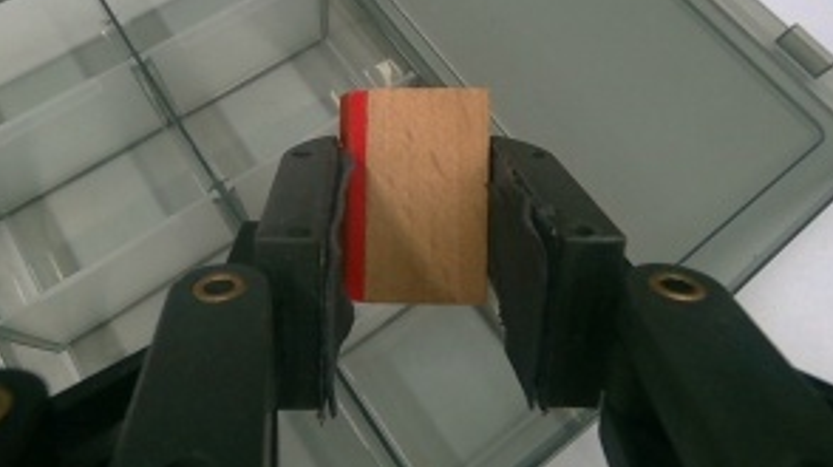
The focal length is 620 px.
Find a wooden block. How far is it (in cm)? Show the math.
Position in the image: (415, 128)
Edge pixels: (415, 89), (415, 301)
Size in pixels = 301 - 89 = 212 px
Physical size ≈ 3.2 cm
Depth = focal length * physical size / size in pixels = 620 * 3.2 / 212 = 9.4 cm
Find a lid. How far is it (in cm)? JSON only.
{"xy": [556, 1], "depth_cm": 23.2}
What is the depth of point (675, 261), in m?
0.19
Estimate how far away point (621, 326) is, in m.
0.07
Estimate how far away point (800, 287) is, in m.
0.20
